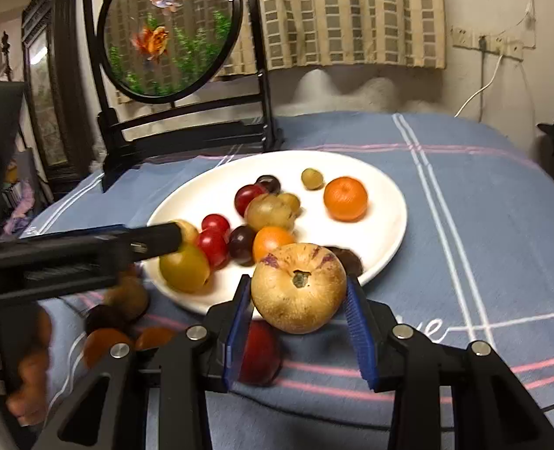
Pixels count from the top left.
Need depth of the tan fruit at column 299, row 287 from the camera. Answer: Approx. 10.3 centimetres.
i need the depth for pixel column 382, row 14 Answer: Approx. 58.4 centimetres.
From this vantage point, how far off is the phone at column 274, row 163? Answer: This photo doesn't show any phone.
